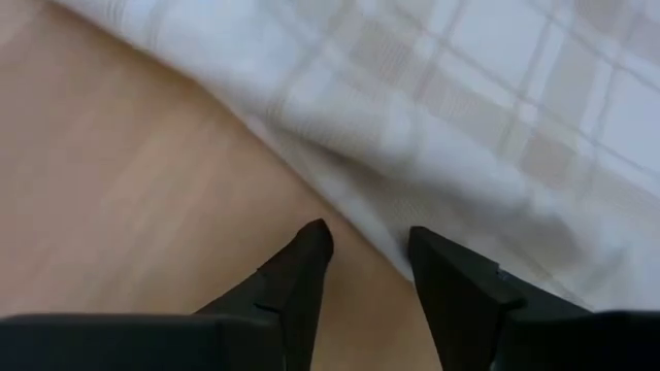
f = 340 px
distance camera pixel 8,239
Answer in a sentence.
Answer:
Pixel 8,239 is at a depth of 0.082 m.
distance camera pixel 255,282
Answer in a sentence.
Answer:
Pixel 255,282 is at a depth of 0.069 m.
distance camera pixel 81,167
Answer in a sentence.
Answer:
Pixel 81,167 is at a depth of 0.086 m.
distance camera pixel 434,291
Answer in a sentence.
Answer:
Pixel 434,291 is at a depth of 0.085 m.
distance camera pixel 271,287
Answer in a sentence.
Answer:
Pixel 271,287 is at a depth of 0.066 m.
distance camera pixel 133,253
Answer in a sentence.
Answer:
Pixel 133,253 is at a depth of 0.087 m.
